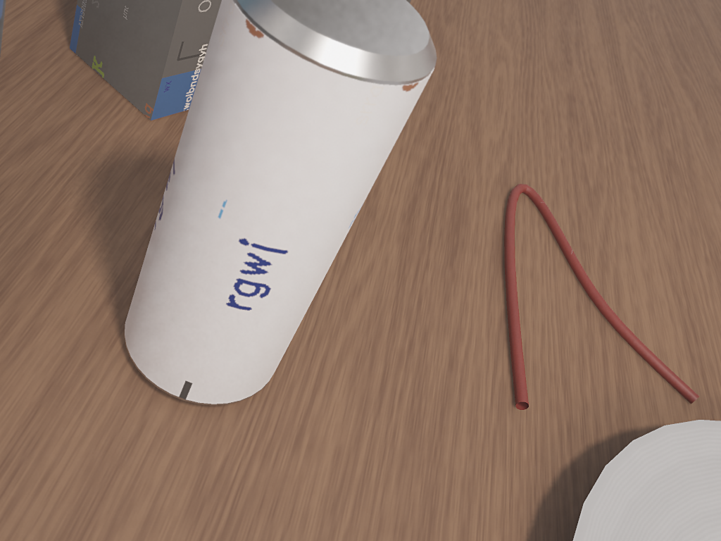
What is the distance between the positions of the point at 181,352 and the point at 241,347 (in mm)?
19

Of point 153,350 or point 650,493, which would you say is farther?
point 650,493

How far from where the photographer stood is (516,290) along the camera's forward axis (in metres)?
0.354

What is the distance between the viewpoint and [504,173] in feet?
1.435

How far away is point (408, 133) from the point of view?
1.397 ft

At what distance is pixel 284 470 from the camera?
0.803 ft

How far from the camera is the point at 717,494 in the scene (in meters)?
0.299

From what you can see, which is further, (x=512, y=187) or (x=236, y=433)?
(x=512, y=187)

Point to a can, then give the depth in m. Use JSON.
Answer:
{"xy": [269, 184], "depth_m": 0.186}

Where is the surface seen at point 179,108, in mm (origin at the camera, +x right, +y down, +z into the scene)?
(-83, -74, 352)

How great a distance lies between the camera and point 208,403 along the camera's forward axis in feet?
0.804

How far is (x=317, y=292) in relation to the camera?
1.011ft

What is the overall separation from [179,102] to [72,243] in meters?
0.101

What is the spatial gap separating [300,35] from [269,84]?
0.043 feet

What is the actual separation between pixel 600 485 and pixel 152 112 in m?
0.238

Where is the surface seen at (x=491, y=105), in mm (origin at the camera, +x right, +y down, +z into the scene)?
(84, -106, 494)

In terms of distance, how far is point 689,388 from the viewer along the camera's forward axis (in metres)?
0.354

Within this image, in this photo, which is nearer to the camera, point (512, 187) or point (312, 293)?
point (312, 293)
